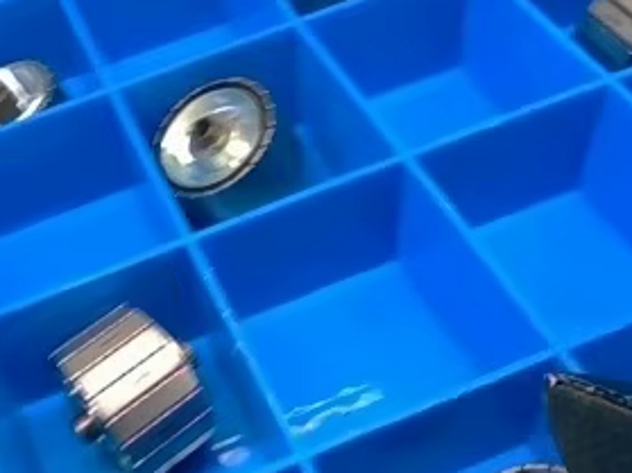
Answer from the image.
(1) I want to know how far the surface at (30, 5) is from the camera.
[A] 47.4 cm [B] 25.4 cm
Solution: B
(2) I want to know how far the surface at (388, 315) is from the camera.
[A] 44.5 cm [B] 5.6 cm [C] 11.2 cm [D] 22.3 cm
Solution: D
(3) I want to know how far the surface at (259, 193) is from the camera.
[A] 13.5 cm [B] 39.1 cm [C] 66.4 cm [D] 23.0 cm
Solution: D
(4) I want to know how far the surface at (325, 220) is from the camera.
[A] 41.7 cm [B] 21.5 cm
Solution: B
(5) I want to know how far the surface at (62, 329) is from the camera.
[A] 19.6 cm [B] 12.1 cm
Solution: A
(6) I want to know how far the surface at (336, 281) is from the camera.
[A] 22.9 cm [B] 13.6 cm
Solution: A
